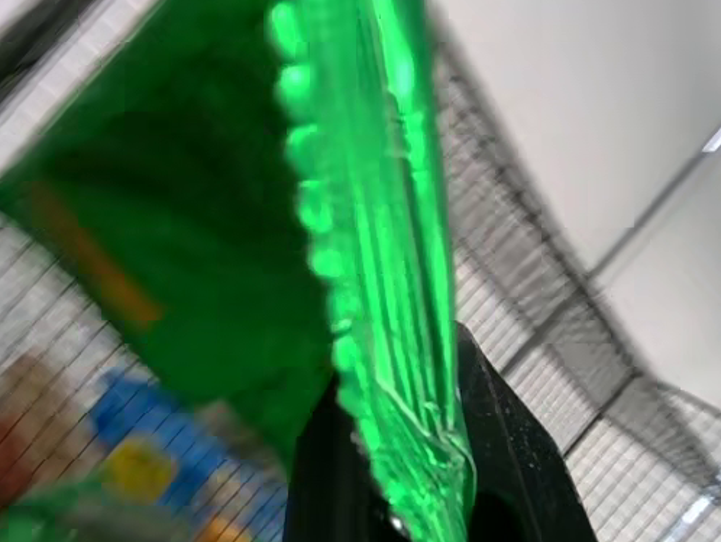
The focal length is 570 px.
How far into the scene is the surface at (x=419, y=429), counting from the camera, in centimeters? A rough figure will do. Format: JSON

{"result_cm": 6}

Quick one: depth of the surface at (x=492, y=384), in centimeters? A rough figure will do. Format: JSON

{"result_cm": 7}

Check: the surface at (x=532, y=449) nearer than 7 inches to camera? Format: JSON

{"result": true}

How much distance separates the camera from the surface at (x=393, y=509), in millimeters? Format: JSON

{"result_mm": 63}

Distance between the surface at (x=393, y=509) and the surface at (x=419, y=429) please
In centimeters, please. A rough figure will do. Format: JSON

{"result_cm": 1}

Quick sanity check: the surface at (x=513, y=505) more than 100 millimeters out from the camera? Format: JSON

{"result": false}

